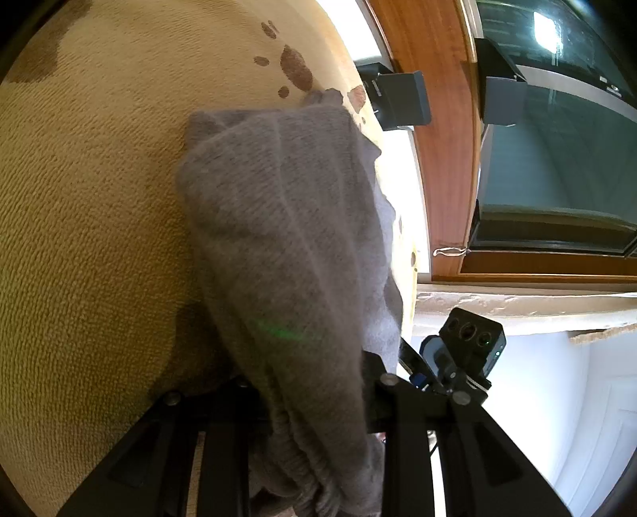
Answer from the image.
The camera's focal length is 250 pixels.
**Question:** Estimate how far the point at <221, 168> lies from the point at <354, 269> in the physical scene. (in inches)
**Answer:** Approx. 2.6 in.

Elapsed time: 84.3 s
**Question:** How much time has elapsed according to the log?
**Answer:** The elapsed time is 84.3 seconds.

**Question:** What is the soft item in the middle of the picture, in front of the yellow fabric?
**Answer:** A grey piece of cloth

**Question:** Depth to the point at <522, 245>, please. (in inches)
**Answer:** Approx. 27.1 in.

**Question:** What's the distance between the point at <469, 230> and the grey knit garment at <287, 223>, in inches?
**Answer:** Approx. 24.2 in.

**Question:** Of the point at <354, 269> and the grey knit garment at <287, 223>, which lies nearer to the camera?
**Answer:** The grey knit garment at <287, 223>.

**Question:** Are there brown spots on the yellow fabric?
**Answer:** Yes, there are

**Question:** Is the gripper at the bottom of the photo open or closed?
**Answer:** The gripper looks partly open, with its jaws on either side of the material it is handling.

